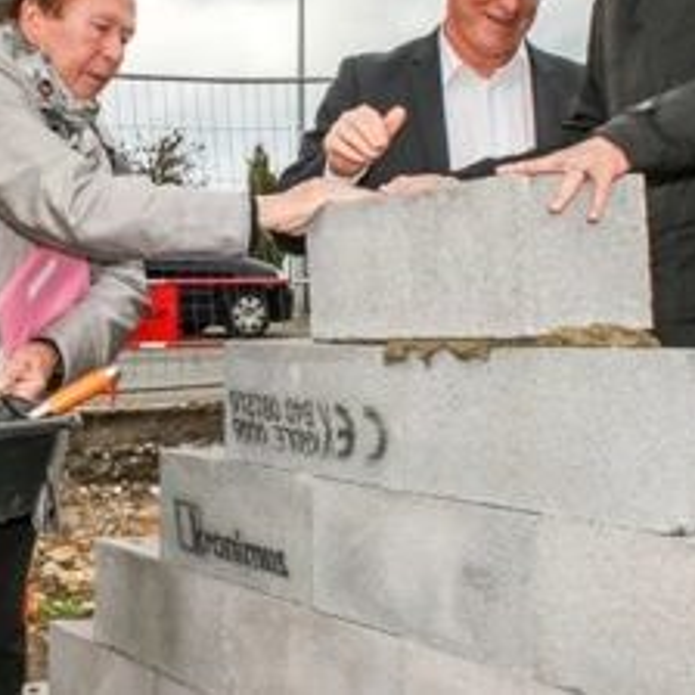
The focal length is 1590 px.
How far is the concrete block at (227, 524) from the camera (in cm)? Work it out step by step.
Edges: (159, 494), (313, 543)
Real span ≈ 29.8 cm
Apparent span = √((313 − 159)² + (543 − 494)²) = 162 px
Depth = focal length × real span / apparent span = 1590 × 29.8 / 162 = 292.5 cm
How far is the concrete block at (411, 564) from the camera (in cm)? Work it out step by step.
Edges: (312, 555), (532, 594)
Real span ≈ 33.7 cm
Apparent span = √((532 − 312)² + (594 − 555)²) = 223 px
Depth = focal length × real span / apparent span = 1590 × 33.7 / 223 = 240.3 cm
